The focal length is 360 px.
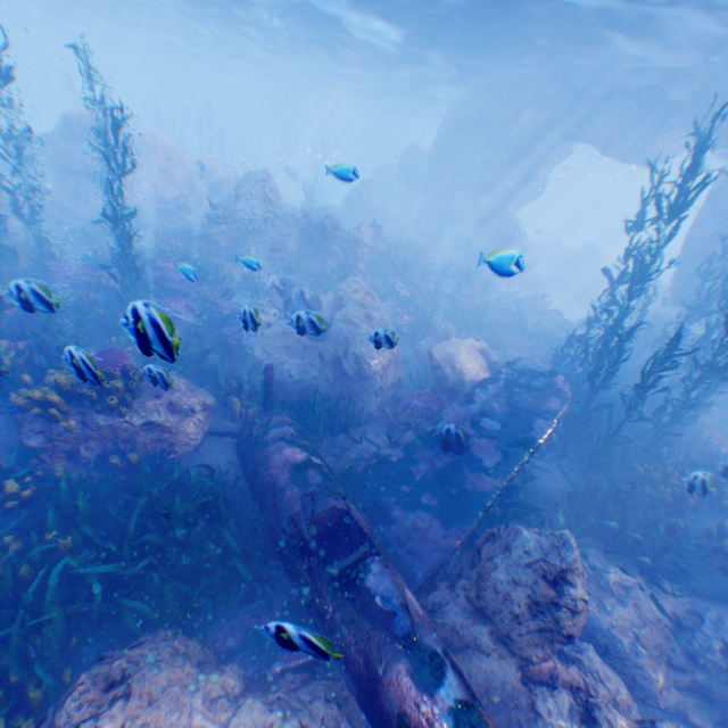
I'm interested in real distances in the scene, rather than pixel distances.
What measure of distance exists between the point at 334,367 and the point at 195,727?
27.0ft

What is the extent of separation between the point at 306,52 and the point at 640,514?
36.8 meters

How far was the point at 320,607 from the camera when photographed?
14.8 ft

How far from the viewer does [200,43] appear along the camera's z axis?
3481 cm

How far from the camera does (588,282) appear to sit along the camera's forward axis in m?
33.6

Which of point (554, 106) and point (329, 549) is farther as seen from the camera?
point (554, 106)

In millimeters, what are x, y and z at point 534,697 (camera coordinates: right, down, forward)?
(1996, 3920, 4273)

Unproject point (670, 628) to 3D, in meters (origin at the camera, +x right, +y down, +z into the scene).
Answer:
(5.57, 4.81, 6.62)

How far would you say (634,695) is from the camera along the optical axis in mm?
5922

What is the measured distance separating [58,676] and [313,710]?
10.2 ft

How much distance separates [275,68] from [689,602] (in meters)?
49.7

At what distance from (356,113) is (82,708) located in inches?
2718

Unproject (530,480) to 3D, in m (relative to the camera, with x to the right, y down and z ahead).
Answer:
(3.81, 2.67, 8.32)

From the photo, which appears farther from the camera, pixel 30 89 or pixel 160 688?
pixel 30 89

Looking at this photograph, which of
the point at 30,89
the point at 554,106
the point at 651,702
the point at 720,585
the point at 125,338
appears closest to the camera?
the point at 651,702

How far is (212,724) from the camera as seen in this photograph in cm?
340

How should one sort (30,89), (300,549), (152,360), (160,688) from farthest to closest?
(30,89), (152,360), (300,549), (160,688)

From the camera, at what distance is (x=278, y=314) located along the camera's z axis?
50.6ft

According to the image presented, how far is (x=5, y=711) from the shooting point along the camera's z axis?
3.76 meters

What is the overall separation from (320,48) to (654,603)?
35476 mm

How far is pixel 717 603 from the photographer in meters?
7.16

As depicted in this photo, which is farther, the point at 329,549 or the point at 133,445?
the point at 133,445

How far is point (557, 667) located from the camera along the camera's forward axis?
5004mm
